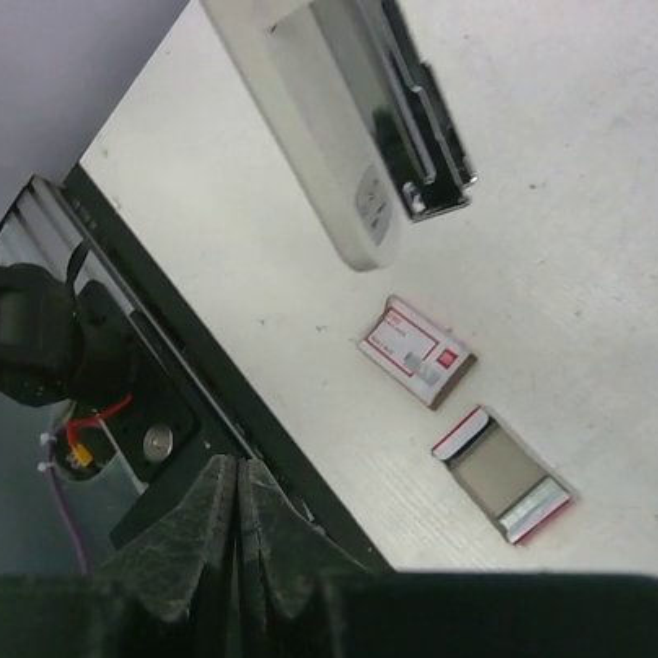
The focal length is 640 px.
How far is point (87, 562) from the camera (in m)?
0.521
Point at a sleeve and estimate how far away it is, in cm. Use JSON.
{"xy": [510, 476], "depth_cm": 34.2}
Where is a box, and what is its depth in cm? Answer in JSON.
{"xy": [414, 349], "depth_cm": 38.2}
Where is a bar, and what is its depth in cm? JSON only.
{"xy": [336, 132], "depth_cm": 13.7}
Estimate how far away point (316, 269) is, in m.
0.451
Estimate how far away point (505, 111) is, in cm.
39.2
